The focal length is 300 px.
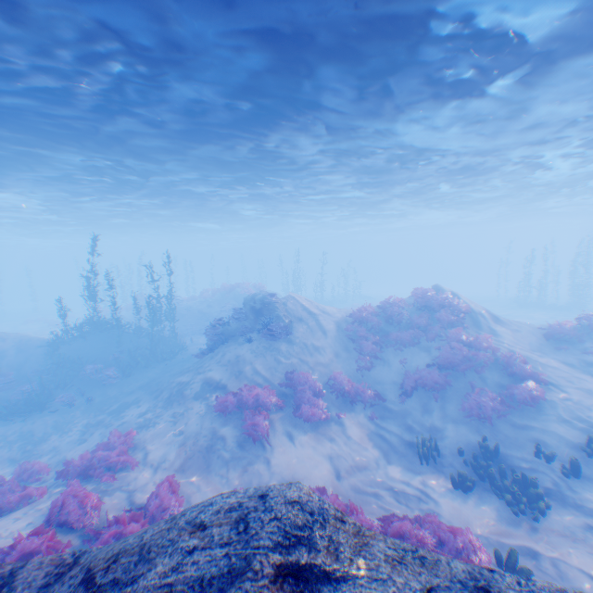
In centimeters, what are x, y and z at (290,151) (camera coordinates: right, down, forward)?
(-34, -822, 1681)

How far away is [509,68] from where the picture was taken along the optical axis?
10.1m

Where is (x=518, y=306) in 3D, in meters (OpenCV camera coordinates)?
(27.22, 1.19, 36.38)

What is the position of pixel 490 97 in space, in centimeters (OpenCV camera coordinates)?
(782, -800, 1194)

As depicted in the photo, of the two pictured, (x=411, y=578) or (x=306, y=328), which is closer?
(x=411, y=578)

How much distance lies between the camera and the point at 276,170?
2022cm

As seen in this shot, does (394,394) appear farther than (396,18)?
Yes

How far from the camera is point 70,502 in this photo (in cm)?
702

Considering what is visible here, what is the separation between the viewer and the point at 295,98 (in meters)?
11.5

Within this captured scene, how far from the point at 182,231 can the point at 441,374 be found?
48406mm

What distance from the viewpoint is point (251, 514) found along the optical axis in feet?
11.5

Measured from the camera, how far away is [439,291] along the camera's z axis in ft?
58.1

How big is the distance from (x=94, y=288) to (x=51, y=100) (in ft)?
43.7

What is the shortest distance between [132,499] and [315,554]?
7584 millimetres

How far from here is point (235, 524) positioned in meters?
3.38

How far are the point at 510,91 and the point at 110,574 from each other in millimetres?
17171

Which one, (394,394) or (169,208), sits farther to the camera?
(169,208)

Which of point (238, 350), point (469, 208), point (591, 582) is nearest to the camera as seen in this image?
point (591, 582)

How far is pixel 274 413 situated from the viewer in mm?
12039

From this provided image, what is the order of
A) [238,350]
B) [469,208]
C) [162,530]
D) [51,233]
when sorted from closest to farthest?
[162,530]
[238,350]
[469,208]
[51,233]

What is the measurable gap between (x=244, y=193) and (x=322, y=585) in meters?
26.5

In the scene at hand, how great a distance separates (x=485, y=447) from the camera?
405 inches

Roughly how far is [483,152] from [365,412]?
1709 centimetres
